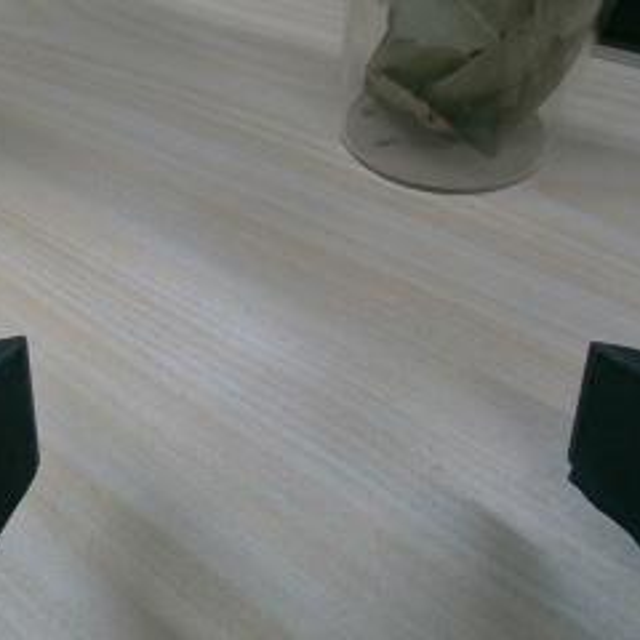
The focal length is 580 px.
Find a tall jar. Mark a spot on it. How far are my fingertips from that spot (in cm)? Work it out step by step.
Where the fingertips would meet: at (295, 353), depth ≈ 11.2 cm
Tall jar: at (457, 65), depth ≈ 14.2 cm
Forward = object depth - fingertip depth = 14.2 - 11.2 = 3.0 cm
Right of the fingertips ≈ 4.2 cm
Down from the fingertips ≈ -6.9 cm
Total distance = √(forward² + right² + down²) = √(3.0² + 4.2² + (-6.9)²) = 8.6 cm
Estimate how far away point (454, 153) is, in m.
0.157
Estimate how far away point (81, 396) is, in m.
0.133
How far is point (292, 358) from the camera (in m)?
0.135
